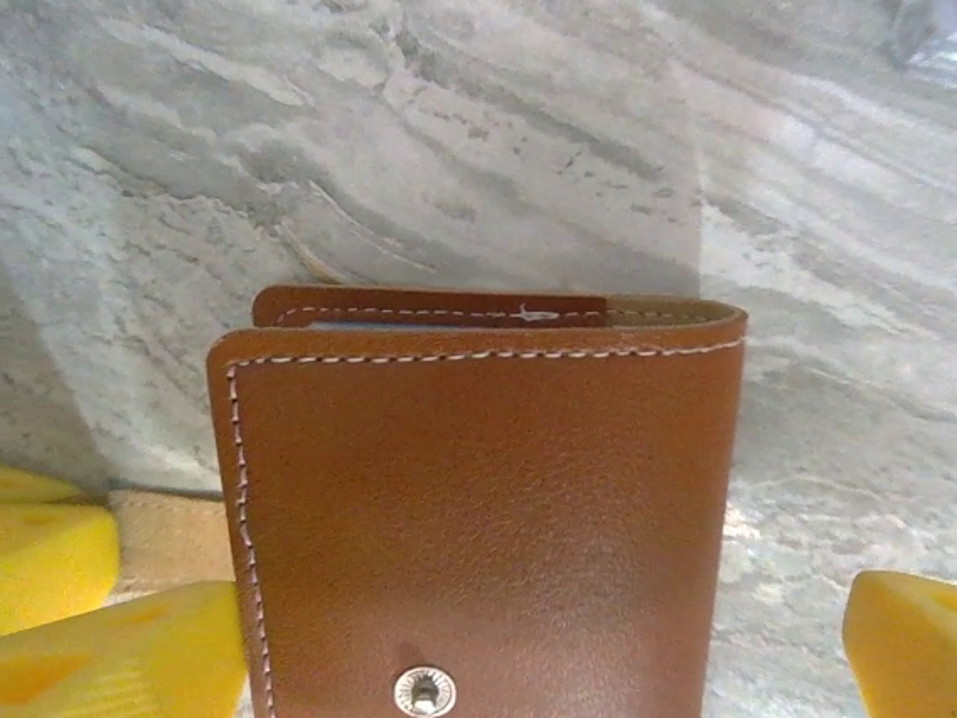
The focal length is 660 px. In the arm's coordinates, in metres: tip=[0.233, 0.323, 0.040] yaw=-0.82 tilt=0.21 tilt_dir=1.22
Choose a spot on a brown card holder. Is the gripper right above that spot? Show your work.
Brown card holder: pixel (489, 528)
Spot straight below the gripper: (549, 606)
Offset right in the picture: about -0.008 m
Offset up in the picture: about 0.013 m
Picture right, in the arm's axes = (cos(yaw), sin(yaw)) = (cos(-0.82), sin(-0.82)) = (0.682, -0.731)
Picture up, in the arm's axes = (-sin(yaw), cos(yaw)) = (0.731, 0.682)
Move = offset right * picture right + offset up * picture up = -0.008 * (0.682, -0.731) + 0.013 * (0.731, 0.682) = (0.004, 0.015) m
New position = tip + move = (0.233, 0.323) + (0.004, 0.015) = (0.237, 0.338) m
Length of the move = sqrt(0.004^2 + 0.015^2) = 0.016 m
Lined up (within 0.02 m)? 0.016 < 0.02, so yes
